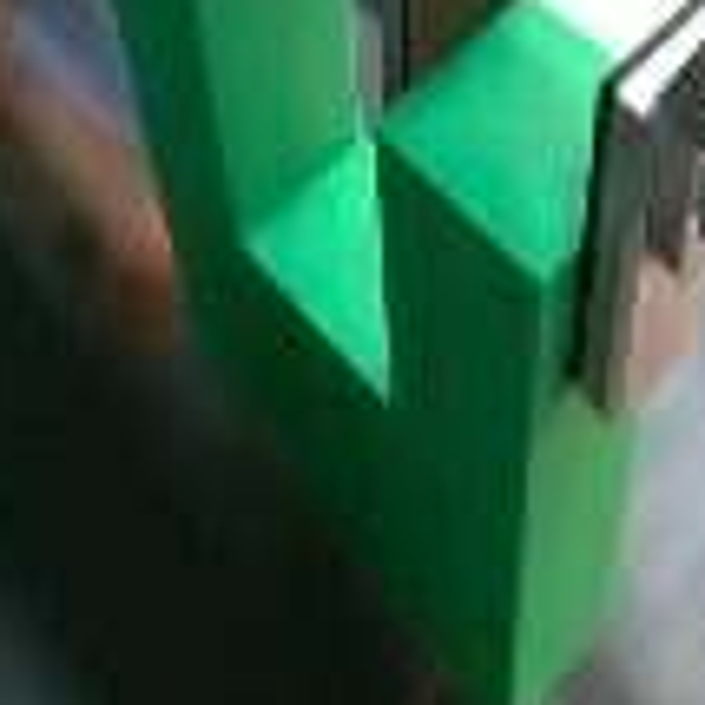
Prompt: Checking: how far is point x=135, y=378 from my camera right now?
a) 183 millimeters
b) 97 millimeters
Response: a

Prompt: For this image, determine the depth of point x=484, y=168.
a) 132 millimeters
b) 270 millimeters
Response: a

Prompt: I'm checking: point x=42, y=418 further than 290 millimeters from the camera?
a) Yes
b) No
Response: b

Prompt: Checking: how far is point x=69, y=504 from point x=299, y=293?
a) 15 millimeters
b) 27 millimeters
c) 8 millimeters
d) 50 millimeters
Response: d

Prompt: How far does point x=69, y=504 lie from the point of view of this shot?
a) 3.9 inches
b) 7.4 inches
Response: b

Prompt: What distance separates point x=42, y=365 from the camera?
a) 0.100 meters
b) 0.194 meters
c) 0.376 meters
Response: b

